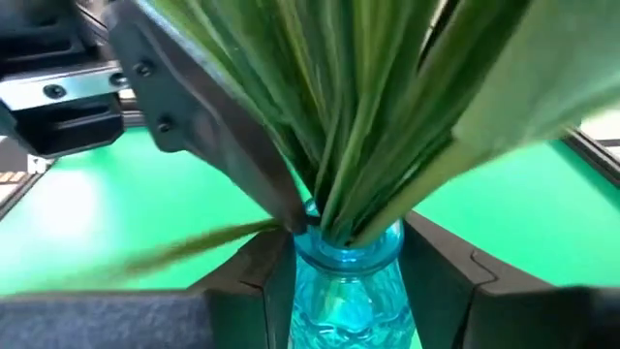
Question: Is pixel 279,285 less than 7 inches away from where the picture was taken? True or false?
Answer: True.

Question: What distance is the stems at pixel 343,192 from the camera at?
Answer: 3.1 inches.

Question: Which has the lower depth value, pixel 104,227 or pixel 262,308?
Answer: Pixel 262,308.

